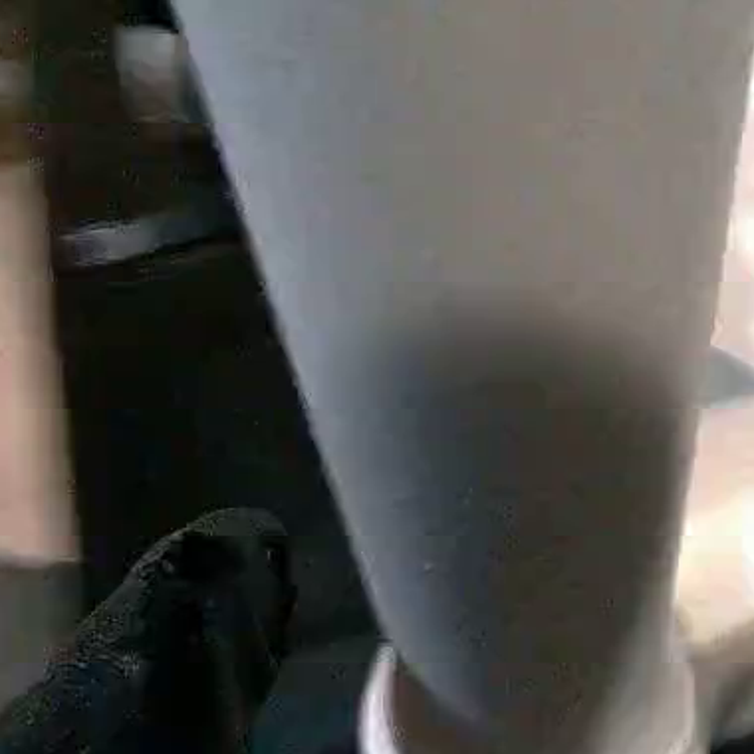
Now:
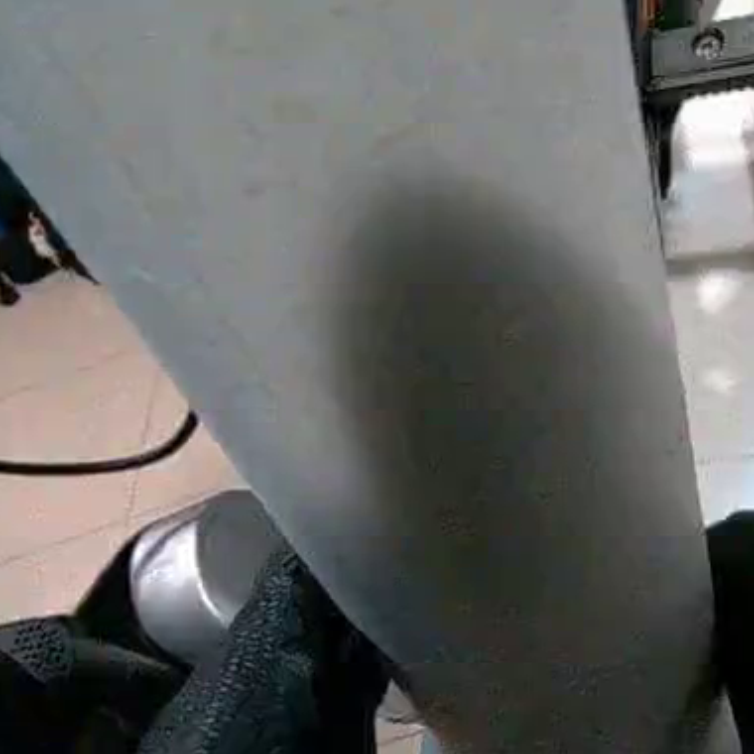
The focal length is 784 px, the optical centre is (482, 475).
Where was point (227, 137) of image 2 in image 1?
out of view
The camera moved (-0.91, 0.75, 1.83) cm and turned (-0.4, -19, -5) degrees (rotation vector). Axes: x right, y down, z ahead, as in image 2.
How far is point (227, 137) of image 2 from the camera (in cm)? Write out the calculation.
In image 1: out of view, so can't triangulate
Depth by eye ≈ 5.1 cm
